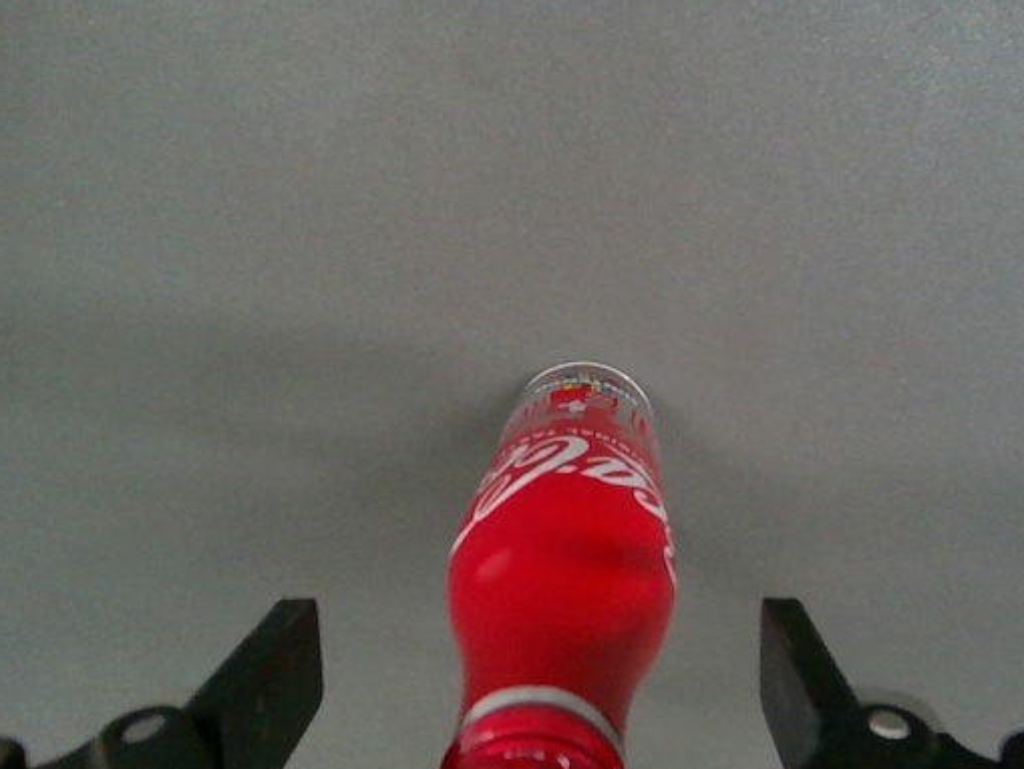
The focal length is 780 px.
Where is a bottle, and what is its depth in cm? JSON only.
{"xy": [560, 584], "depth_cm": 15.0}
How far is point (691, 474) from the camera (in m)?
0.286
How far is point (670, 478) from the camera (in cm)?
28.6
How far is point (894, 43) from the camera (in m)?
0.254
